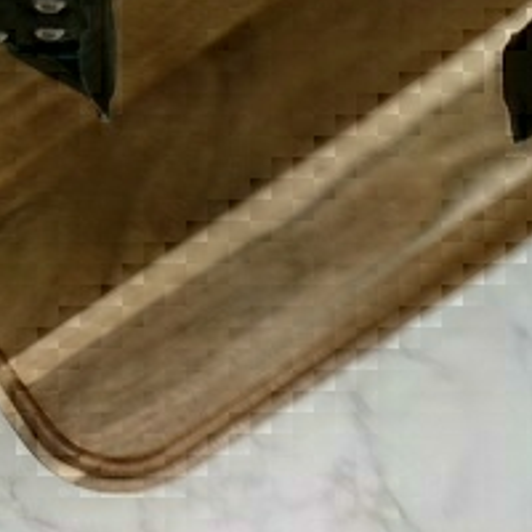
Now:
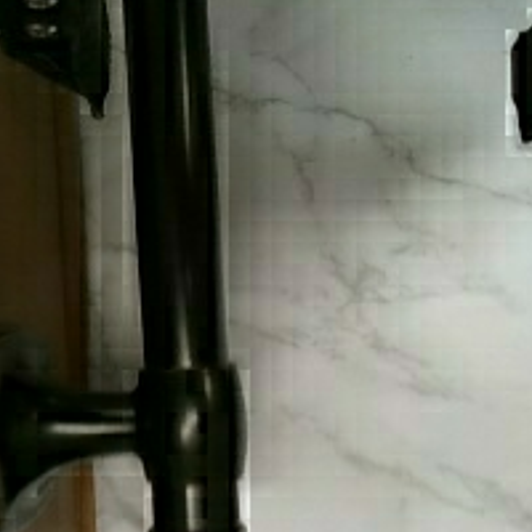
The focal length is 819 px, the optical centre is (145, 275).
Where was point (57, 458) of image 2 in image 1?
out of view
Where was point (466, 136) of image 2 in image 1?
out of view
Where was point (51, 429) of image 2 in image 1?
out of view
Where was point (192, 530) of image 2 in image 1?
out of view
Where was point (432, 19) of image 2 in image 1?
out of view
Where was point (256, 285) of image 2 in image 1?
out of view
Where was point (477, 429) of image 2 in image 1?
out of view
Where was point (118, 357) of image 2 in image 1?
out of view
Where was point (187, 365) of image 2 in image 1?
out of view
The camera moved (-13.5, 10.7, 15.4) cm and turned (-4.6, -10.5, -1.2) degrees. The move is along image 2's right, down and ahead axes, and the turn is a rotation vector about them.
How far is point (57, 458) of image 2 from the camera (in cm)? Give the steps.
Same point in image 1: out of view, so can't triangulate
Estimated depth ≈ 20.2 cm
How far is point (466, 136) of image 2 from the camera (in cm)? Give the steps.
Same point in image 1: out of view, so can't triangulate
Estimated depth ≈ 26.7 cm
